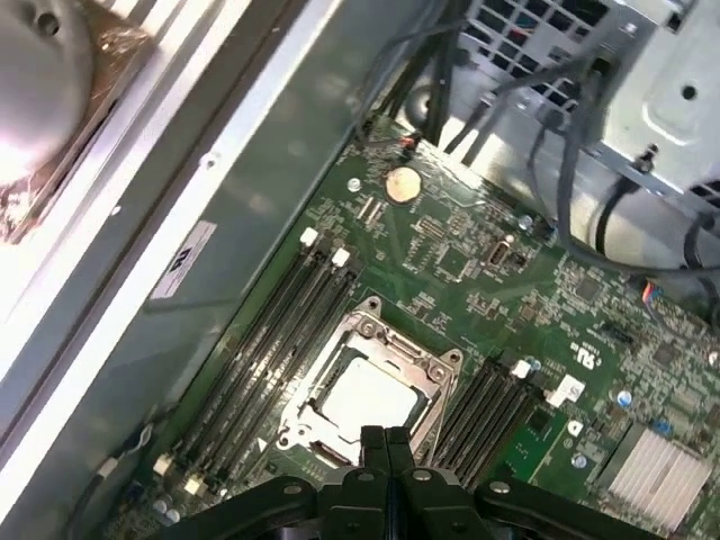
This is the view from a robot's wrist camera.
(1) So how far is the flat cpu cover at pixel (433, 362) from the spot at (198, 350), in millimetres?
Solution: 130 mm
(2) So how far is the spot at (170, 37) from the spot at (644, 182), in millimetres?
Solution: 284 mm
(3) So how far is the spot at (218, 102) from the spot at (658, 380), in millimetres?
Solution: 275 mm
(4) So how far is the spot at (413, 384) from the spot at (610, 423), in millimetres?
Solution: 117 mm
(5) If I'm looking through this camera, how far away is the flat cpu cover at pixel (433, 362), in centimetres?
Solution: 25.1 cm
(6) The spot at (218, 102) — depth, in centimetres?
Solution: 10.8 cm
